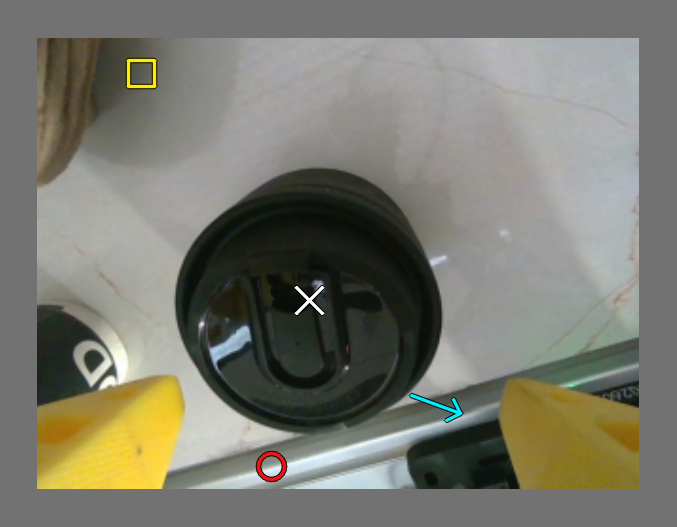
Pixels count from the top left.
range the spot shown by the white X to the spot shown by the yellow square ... 11.5 cm
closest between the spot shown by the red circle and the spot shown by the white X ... the spot shown by the white X
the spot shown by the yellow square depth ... 14.3 cm
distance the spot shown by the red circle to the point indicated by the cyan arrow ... 11.2 cm
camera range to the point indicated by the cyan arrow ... 18.9 cm
